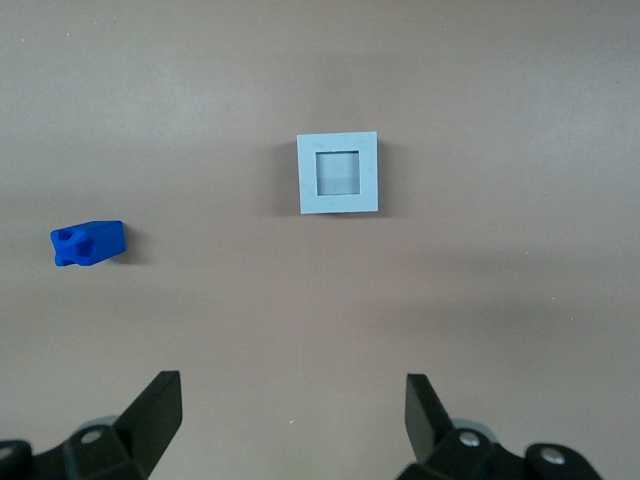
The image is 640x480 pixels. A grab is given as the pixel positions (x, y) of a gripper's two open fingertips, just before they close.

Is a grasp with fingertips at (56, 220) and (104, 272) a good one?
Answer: Yes

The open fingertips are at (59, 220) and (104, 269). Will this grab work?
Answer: Yes

